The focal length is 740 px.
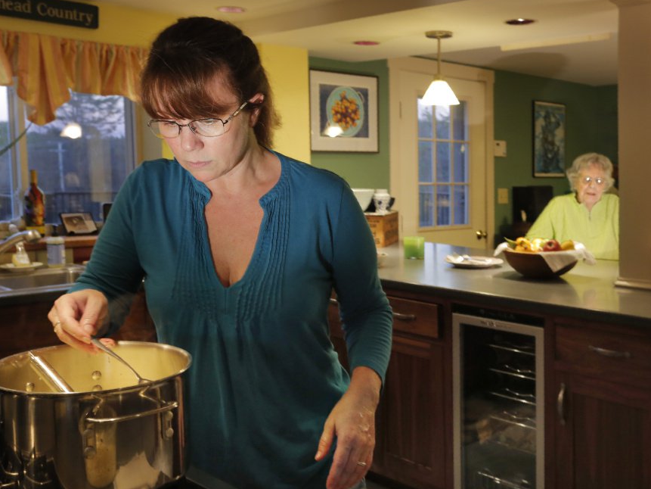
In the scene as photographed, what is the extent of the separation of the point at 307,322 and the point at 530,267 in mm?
2053

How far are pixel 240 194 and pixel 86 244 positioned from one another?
2.81 meters

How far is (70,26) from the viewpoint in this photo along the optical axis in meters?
3.75

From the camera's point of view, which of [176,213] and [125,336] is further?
[125,336]

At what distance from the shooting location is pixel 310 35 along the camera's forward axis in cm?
415

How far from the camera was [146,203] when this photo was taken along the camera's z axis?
4.10 ft

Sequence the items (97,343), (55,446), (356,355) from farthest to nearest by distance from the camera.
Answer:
(356,355) > (97,343) > (55,446)

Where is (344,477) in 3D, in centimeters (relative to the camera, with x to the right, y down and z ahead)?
(2, 30, 97)

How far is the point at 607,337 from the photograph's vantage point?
2434 millimetres

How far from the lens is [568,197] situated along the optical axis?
181 inches

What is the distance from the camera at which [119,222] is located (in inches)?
49.4

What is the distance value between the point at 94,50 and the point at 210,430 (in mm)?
3082

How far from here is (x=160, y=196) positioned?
1256mm

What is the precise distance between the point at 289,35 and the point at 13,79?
4.88 feet

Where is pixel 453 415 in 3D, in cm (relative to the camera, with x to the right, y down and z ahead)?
(51, 68, 294)

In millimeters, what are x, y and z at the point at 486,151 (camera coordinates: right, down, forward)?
(1413, -819, 6462)

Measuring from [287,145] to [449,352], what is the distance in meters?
2.14

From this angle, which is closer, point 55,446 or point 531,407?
point 55,446

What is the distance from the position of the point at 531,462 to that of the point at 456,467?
12.1 inches

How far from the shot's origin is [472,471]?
2966 millimetres

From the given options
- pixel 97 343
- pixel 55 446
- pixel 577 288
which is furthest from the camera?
pixel 577 288

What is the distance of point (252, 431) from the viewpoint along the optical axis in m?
1.20
